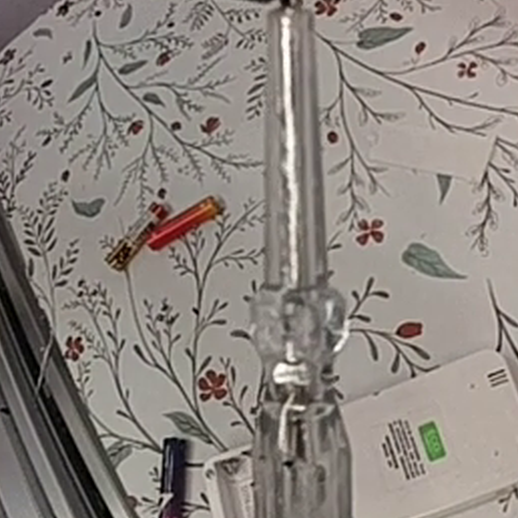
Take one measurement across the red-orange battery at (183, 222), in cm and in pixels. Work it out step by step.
Actual size ≈ 4.6 cm
Edge pixels: (146, 244), (219, 202)
Size in pixels = √((219 - 146)² + (244 - 202)²) = 84 px
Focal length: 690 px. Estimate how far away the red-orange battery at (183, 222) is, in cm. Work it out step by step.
Distance from the camera = focal length × actual size / size in pixels = 690 × 4.6 / 84 = 37.8 cm
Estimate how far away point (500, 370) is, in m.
0.251
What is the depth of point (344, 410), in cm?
26.7
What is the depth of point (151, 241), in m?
0.362
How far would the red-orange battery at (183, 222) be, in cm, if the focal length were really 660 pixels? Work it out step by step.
Distance from the camera = focal length × actual size / size in pixels = 660 × 4.6 / 84 = 36.1 cm
